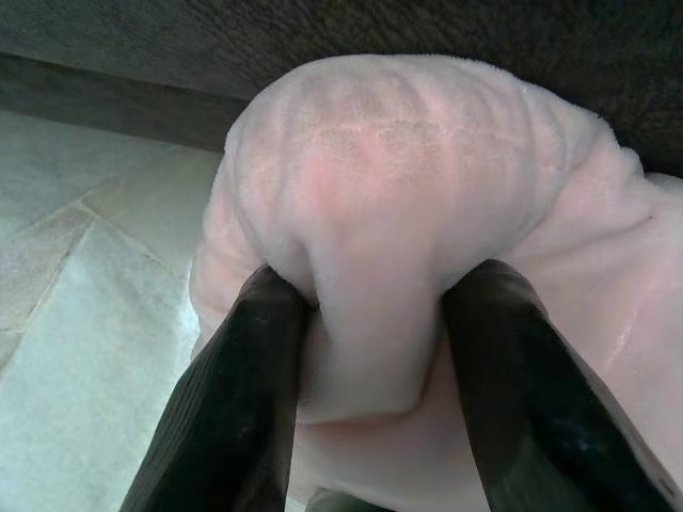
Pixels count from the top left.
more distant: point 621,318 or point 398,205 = Point 621,318
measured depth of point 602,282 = 0.095 m
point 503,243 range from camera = 0.081 m
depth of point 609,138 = 0.091 m
